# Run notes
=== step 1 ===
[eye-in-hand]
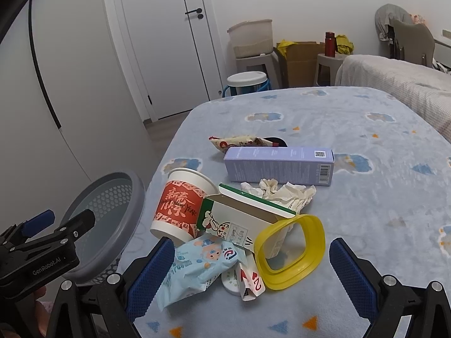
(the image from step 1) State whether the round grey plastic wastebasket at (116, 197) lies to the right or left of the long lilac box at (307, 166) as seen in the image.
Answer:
Left
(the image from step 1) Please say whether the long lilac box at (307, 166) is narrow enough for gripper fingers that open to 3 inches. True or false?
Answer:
True
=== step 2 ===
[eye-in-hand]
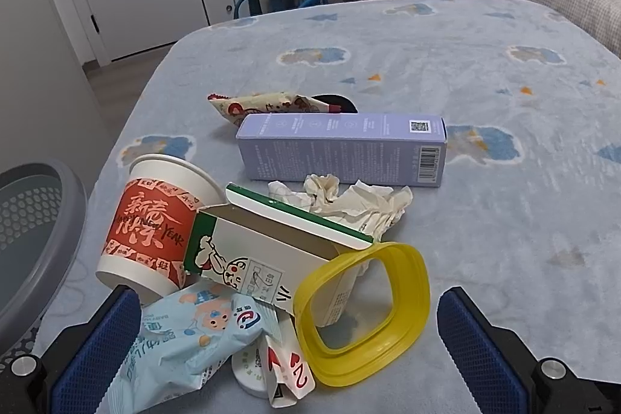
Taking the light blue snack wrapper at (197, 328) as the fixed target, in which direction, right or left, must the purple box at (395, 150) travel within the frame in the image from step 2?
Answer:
Left
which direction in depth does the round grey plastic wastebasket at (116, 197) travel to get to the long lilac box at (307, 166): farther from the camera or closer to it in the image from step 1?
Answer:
Closer
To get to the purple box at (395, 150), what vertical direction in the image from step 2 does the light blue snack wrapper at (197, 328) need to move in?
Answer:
Up
